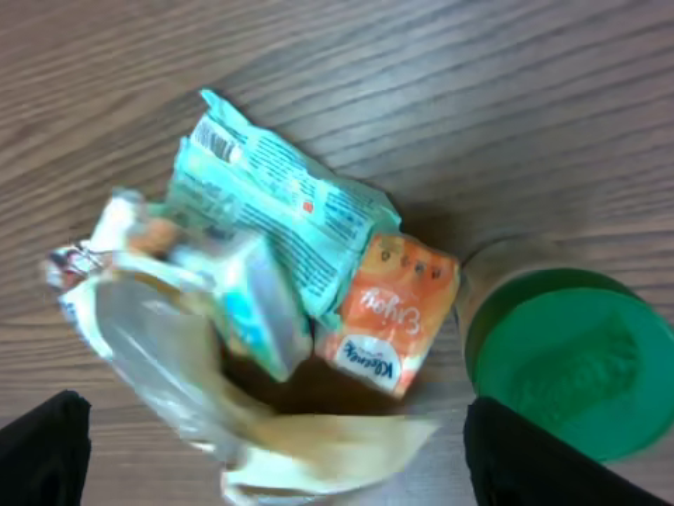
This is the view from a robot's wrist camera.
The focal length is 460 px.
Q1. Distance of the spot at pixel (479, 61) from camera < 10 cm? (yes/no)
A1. no

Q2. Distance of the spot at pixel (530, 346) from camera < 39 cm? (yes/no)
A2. yes

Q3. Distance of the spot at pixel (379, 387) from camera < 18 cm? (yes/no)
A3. no

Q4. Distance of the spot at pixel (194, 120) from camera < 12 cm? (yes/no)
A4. no

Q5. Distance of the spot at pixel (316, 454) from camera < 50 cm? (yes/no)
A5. yes

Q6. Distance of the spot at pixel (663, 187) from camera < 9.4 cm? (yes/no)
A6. no

